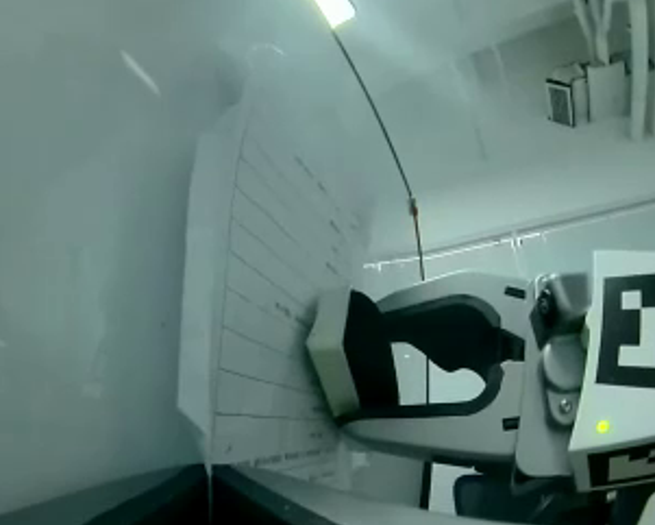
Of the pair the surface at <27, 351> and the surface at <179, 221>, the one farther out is the surface at <179, 221>.
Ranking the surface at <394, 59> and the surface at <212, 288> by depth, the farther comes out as the surface at <394, 59>.
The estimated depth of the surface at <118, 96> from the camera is 10.4 centimetres.
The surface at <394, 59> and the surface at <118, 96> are 234.1 centimetres apart.
